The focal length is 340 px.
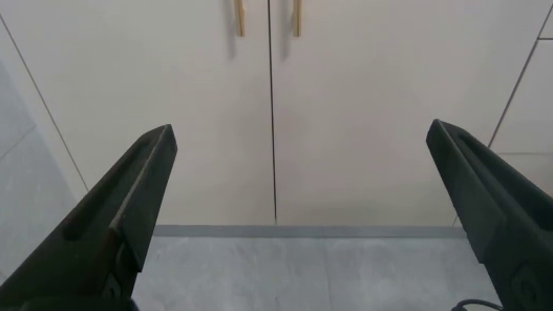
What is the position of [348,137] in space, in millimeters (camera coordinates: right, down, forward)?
(135, -34, 636)

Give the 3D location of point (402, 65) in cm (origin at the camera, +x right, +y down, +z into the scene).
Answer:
(20.3, -14.5, 54.5)

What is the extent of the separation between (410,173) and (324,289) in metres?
0.335

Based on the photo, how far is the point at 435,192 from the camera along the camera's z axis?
719 mm

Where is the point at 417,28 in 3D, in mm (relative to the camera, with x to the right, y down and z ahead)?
(213, -192, 507)

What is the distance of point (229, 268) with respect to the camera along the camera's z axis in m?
0.837

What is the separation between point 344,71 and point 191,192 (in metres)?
0.409

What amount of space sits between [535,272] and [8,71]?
2.388 feet

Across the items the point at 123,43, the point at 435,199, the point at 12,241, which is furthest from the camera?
the point at 435,199

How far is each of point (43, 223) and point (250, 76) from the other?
50.2 cm

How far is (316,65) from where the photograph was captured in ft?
1.799

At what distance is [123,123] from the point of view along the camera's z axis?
2.051ft

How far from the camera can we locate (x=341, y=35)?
0.517 metres

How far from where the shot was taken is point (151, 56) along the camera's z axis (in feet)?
1.784

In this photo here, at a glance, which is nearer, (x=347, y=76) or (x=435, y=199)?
(x=347, y=76)

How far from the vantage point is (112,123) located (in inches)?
24.62

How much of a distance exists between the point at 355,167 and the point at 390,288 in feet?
1.060

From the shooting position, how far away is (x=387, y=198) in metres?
0.736

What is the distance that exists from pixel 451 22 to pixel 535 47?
154mm

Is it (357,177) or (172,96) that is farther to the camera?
(357,177)

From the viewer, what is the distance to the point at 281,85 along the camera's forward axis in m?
0.573

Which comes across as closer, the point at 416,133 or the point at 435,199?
the point at 416,133

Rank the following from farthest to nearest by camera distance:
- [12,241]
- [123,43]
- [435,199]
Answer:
[435,199] → [12,241] → [123,43]
